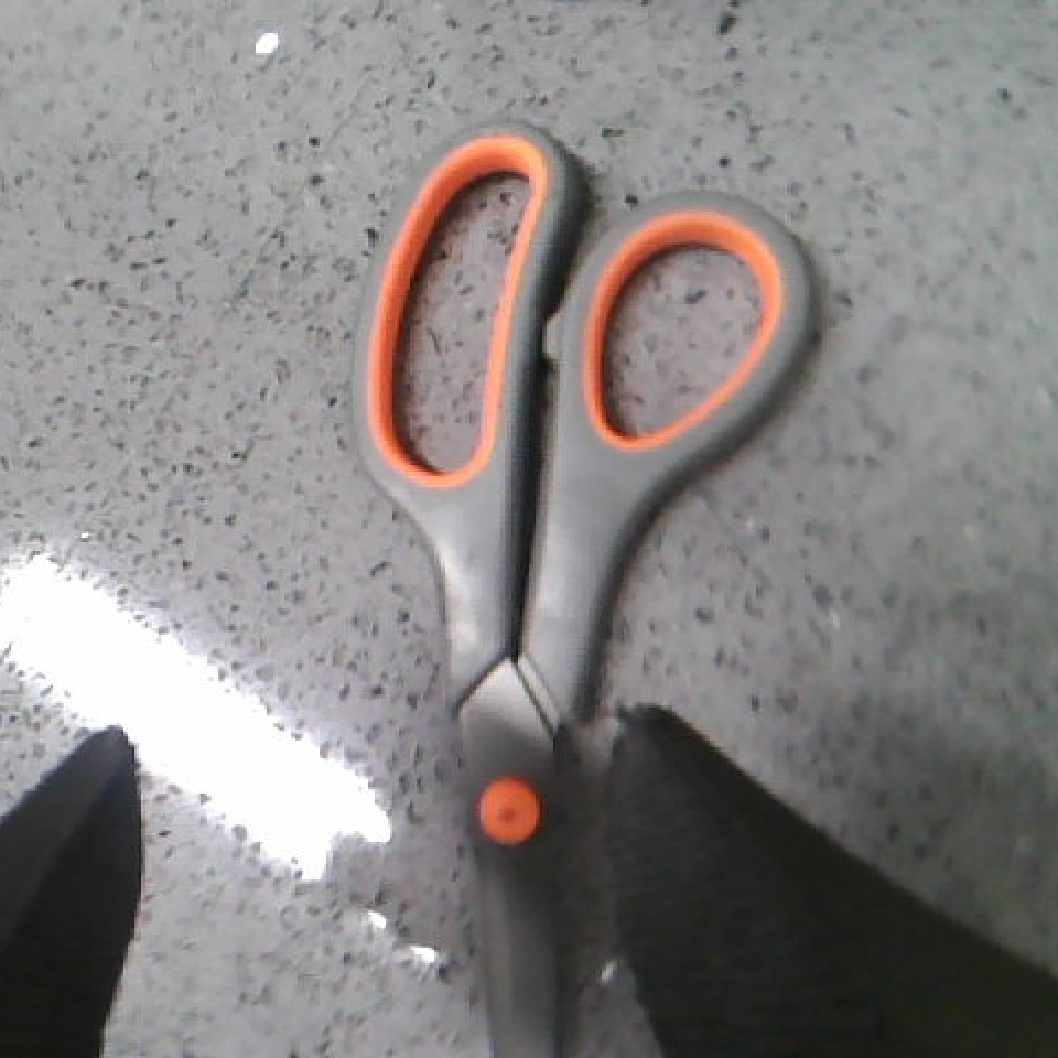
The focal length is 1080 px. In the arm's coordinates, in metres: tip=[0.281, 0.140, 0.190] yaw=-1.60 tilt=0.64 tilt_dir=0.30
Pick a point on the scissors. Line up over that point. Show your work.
Scissors: at (552, 472)
Spot straight below the gripper: (481, 789)
Gap right in the picture ≈ 0.015 m
Gap up in the picture ≈ 0.052 m
Picture right, in the arm's axes = (cos(yaw), sin(yaw)) = (cos(-1.60), sin(-1.60)) = (-0.029, -1.000)
Picture up, in the arm's axes = (-sin(yaw), cos(yaw)) = (1.000, -0.029)
Move = gap right * picture right + gap up * picture up = 0.015 * (-0.029, -1.000) + 0.052 * (1.000, -0.029) = (0.052, -0.017) m
Goal = tip + move = (0.281, 0.140) + (0.052, -0.017) = (0.333, 0.123) m
Distance to move = sqrt(0.052^2 + (-0.017)^2) = 0.055 m
Lined up before the move (within 0.02 m)? 0.055 >= 0.02, so no
